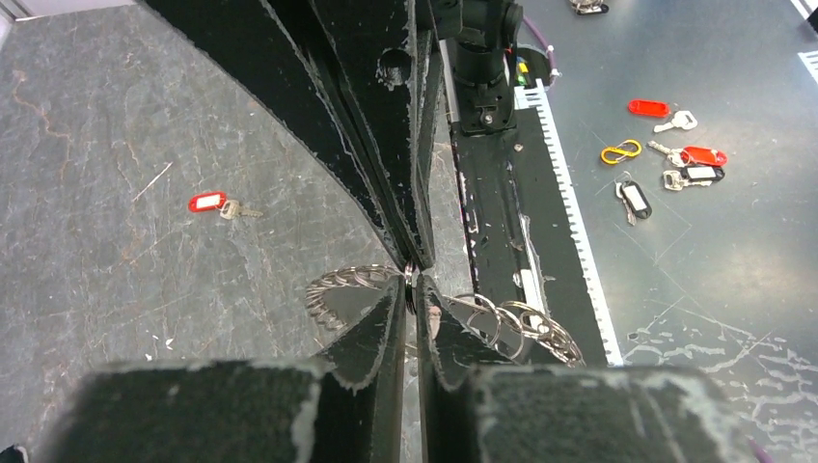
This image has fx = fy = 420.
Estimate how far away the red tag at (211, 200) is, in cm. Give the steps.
Physical size: about 4.7 cm
Endpoints: (189, 204), (226, 198)
Size in the image = sqrt((226 - 189)^2 + (204 - 198)^2) = 37 px
Distance = focal length * physical size / size in the image = 420 * 4.7 / 37 = 53.4 cm
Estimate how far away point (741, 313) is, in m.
0.409
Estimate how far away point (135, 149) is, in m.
0.560
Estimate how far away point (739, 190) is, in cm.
46.6
